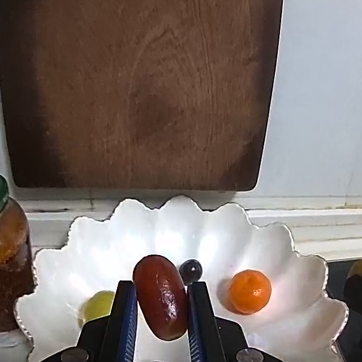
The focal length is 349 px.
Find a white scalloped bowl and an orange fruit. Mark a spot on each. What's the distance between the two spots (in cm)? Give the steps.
White scalloped bowl: at (301, 311), depth ≈ 31.0 cm
Orange fruit: at (249, 291), depth ≈ 32.4 cm
Gap in the image plane ≈ 5.6 cm
Depth gap = 32.4 − 31.0 = 1.4 cm
Distance = √(gap in the image plane² + depth gap²) = √(5.6² + 1.4²) = 5.8 cm
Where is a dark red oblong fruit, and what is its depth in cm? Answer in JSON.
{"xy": [161, 297], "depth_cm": 11.6}
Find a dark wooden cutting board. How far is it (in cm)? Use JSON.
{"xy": [137, 11], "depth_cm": 27.4}
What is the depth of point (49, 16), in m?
0.271
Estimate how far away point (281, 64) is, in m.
0.332
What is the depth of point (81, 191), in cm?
41.0
